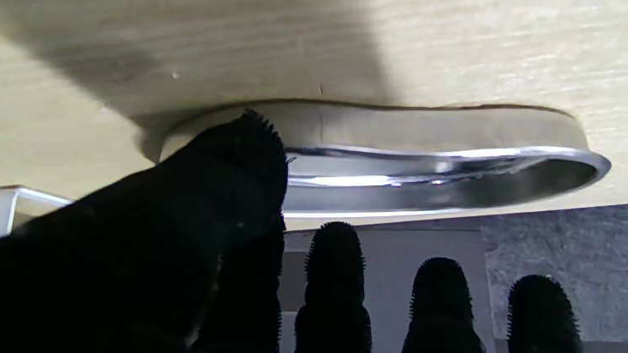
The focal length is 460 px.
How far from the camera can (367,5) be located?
10.1cm

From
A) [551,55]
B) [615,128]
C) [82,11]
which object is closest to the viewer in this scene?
[82,11]

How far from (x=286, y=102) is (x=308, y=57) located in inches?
1.05

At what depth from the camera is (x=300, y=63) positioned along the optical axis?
12.3 cm

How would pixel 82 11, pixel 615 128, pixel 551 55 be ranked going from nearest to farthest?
pixel 82 11, pixel 551 55, pixel 615 128

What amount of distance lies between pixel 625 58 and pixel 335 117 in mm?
84

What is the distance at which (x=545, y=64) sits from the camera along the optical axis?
13.3cm

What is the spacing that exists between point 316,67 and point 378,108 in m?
0.035

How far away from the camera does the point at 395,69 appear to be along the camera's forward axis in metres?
0.130

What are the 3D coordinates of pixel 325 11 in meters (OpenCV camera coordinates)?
(0.002, -0.038, 0.102)

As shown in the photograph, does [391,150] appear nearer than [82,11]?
No

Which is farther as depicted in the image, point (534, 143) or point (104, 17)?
point (534, 143)

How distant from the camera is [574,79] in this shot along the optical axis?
0.143 meters

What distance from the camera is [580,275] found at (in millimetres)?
393

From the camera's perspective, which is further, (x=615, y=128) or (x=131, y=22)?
(x=615, y=128)

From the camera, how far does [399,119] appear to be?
0.151m

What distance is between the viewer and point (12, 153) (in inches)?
7.08

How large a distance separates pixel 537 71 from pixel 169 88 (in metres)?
0.109

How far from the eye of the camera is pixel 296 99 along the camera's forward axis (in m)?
0.146

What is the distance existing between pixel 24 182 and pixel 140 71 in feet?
0.453

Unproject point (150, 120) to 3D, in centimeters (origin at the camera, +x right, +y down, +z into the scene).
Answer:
(-5.6, -1.9, 15.4)

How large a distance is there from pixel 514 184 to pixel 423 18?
15.1 centimetres

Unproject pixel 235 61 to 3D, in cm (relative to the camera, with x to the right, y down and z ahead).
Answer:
(-2.1, -3.1, 12.0)
